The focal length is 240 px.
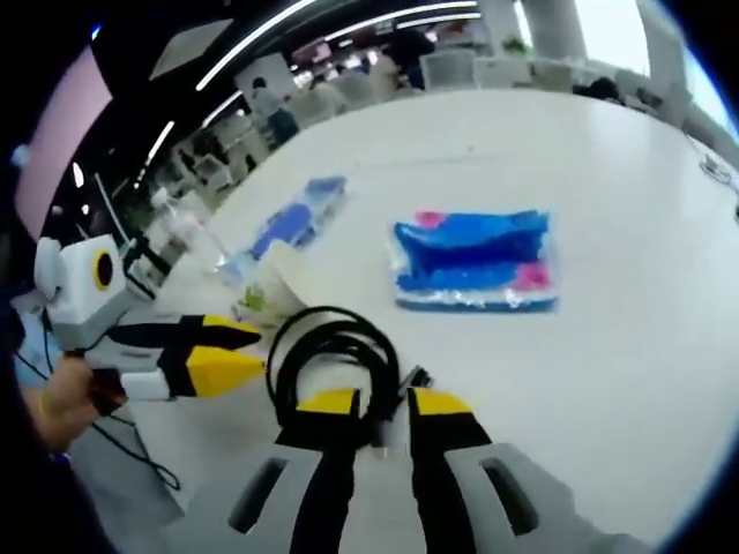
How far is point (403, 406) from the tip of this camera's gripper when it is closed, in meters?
0.037

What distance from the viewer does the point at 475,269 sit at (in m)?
0.187

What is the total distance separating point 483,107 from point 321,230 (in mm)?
507

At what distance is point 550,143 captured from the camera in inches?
11.07

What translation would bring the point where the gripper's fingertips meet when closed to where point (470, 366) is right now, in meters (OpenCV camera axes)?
(0.049, 0.002, 0.023)

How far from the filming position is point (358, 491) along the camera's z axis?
0.118m

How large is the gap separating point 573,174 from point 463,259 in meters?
0.226

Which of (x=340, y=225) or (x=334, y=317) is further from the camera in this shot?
(x=340, y=225)

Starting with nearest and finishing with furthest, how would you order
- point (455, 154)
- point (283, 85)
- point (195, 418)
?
1. point (195, 418)
2. point (455, 154)
3. point (283, 85)

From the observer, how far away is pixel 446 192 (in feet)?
0.897

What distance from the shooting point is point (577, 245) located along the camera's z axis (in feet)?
0.560

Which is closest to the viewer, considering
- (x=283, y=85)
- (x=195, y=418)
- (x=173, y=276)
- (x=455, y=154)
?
(x=195, y=418)

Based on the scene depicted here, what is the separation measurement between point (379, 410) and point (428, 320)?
0.078 metres

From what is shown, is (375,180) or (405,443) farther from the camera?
(375,180)

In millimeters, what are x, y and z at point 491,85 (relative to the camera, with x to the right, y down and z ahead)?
(1079, -1910, 1630)

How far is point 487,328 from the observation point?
0.163 meters

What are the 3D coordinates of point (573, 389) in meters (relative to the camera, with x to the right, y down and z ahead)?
(0.127, 0.071, 0.112)

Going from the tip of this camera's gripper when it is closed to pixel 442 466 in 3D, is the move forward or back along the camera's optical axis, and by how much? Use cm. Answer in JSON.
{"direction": "back", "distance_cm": 7.1}

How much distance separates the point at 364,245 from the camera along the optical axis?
0.855 ft

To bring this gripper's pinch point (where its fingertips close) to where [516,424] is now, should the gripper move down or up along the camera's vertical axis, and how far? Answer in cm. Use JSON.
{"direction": "down", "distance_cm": 3.3}

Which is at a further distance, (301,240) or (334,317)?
(301,240)

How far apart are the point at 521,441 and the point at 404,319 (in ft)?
0.417

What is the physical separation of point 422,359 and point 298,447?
0.116 meters

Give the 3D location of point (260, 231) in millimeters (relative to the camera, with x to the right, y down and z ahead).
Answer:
(-195, -82, 359)

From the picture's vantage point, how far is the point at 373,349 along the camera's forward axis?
18.2cm

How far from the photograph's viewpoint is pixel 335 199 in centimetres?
33.3

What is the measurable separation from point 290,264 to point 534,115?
56.5 centimetres
